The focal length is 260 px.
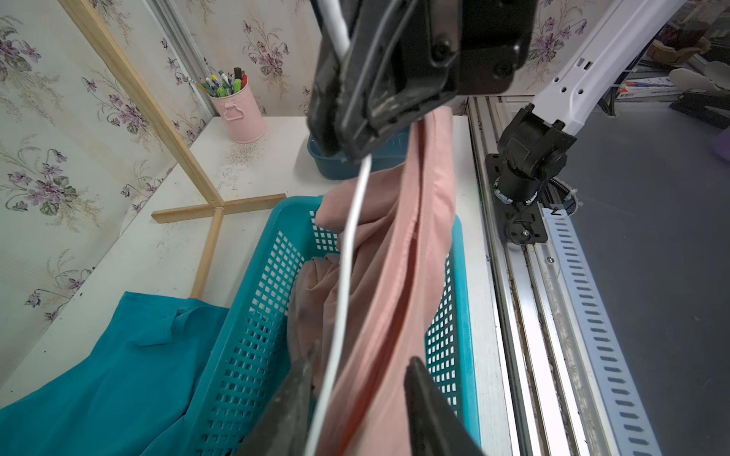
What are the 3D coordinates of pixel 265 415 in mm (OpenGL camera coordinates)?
(-26, -48, -69)

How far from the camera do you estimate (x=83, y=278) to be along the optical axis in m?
0.487

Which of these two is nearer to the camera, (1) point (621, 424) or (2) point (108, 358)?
(1) point (621, 424)

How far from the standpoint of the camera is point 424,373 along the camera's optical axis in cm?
8.1

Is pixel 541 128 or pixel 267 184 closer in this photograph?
pixel 541 128

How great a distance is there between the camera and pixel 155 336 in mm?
354

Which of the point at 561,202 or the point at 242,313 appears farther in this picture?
the point at 561,202

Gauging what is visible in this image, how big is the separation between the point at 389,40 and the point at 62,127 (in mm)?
670

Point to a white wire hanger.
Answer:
[347,257]

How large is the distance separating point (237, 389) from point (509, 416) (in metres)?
0.317

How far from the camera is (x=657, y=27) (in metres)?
0.271

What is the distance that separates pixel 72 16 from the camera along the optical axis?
278 mm

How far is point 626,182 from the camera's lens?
0.468 m

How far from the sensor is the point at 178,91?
67.5cm

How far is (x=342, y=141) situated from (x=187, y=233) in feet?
1.787

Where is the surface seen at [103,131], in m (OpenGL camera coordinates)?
(-0.522, 0.178, -0.518)

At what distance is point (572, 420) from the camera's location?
29.3 cm

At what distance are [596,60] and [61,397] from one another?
0.750 metres
